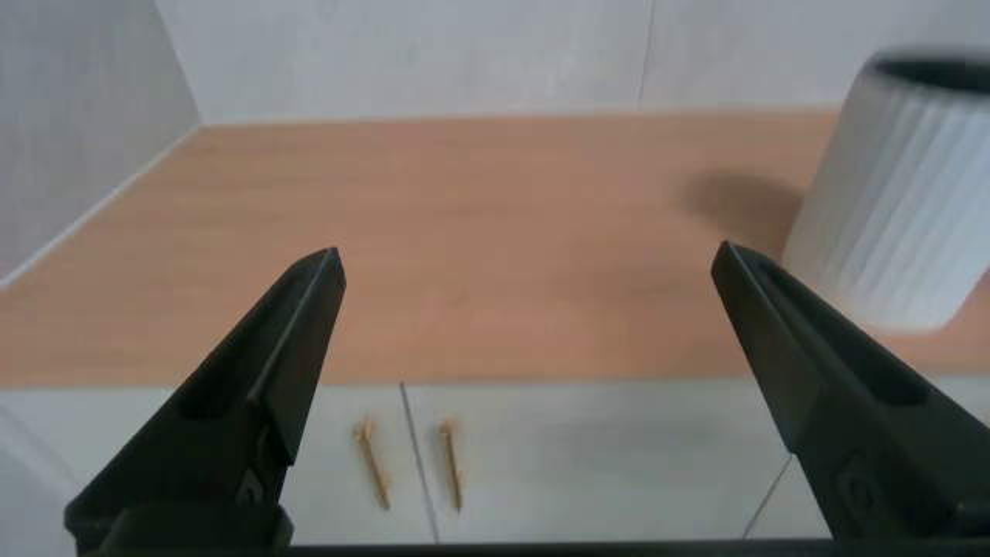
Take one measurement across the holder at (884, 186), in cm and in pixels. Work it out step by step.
Actual size ~ 23.1 cm
Opposite edges: (884, 51), (884, 328)
Apparent size = 328 - 51 = 277 px
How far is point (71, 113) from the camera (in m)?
0.626
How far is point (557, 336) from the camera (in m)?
0.444
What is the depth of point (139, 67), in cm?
73.8
